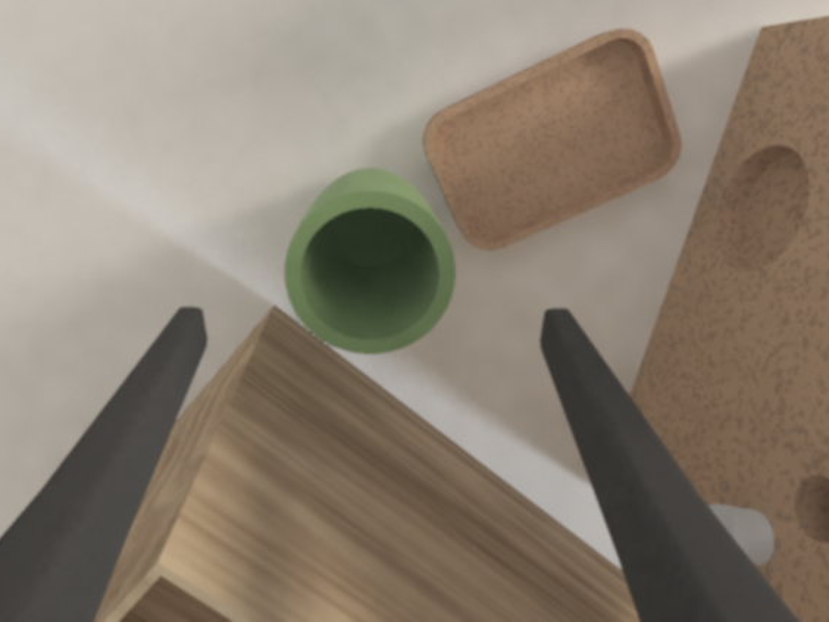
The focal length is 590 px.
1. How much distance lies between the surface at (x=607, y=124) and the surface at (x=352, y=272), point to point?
119 mm
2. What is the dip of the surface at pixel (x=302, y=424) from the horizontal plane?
90°
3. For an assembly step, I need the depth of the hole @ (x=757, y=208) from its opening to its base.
10 mm
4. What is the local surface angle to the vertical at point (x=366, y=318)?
0°
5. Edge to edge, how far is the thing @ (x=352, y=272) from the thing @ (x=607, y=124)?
9 mm
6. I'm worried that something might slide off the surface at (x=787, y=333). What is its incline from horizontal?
90°
